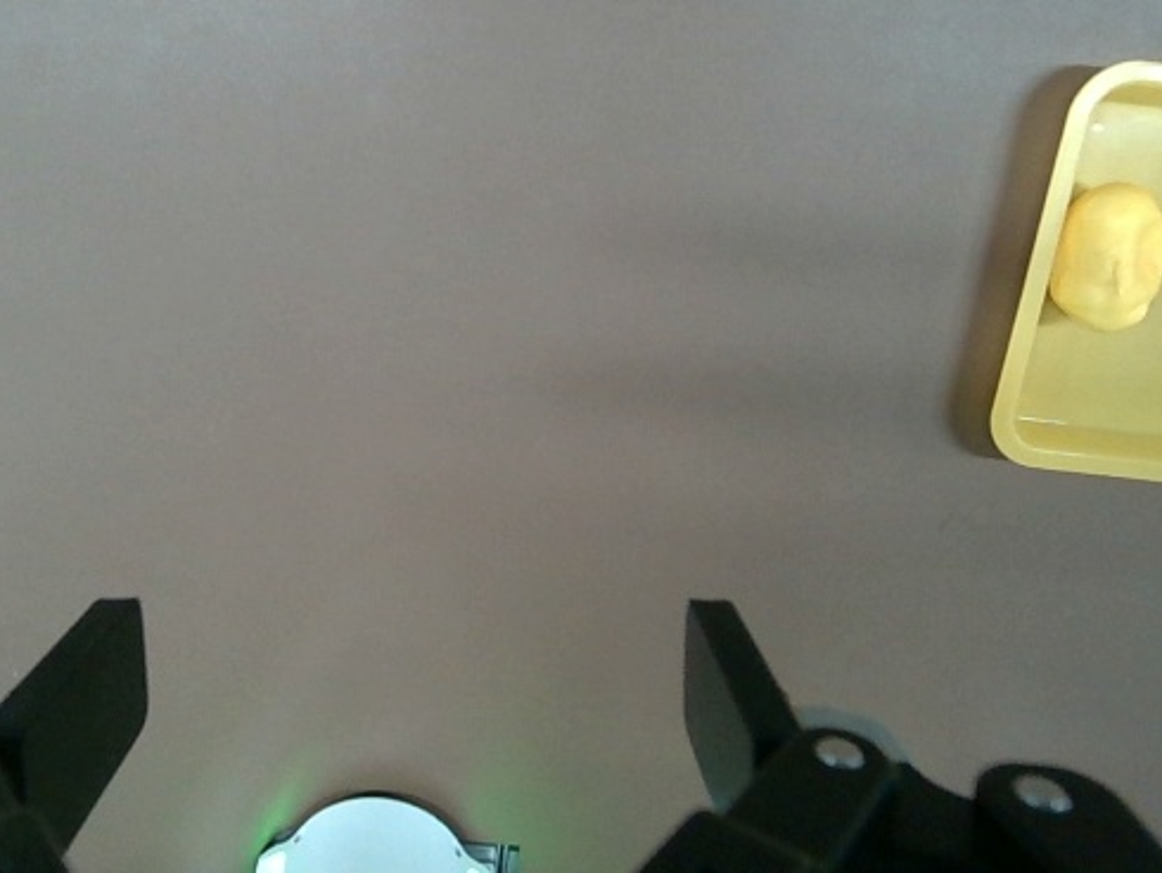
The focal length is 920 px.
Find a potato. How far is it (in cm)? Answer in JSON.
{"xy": [1113, 252], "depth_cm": 55.3}
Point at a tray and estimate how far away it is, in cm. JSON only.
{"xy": [1108, 425], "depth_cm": 62.1}
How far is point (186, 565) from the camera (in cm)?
66.6
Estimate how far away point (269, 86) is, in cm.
58.8
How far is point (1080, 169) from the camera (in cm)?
58.2
